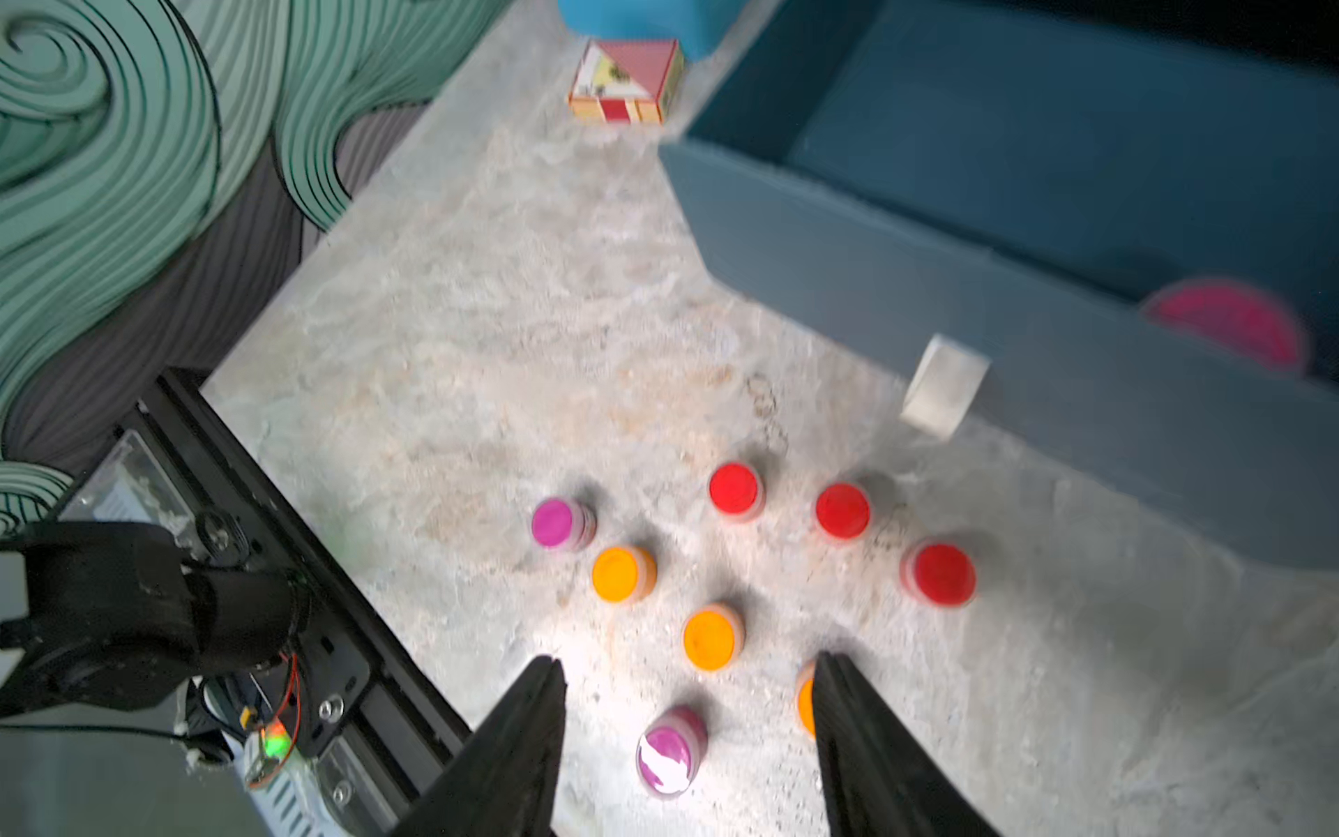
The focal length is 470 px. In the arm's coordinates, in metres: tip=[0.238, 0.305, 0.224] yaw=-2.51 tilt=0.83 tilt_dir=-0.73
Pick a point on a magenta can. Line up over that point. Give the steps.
Magenta can: pixel (671, 745)
Where the gripper would land: (758, 623)
Offset right in the picture: about -0.046 m
Offset up in the picture: about -0.054 m
Picture right, in the arm's axes = (cos(yaw), sin(yaw)) = (cos(-2.51), sin(-2.51)) = (-0.807, -0.590)
Picture up, in the arm's axes = (-sin(yaw), cos(yaw)) = (0.590, -0.807)
Move = offset right * picture right + offset up * picture up = -0.046 * (-0.807, -0.590) + (-0.054) * (0.590, -0.807) = (0.005, 0.071) m
New position = tip + move = (0.238, 0.305) + (0.005, 0.071) = (0.243, 0.376) m
Distance to move = sqrt(0.005^2 + 0.071^2) = 0.071 m
Already lined up (within 0.02 m)? 0.071 >= 0.02, so no
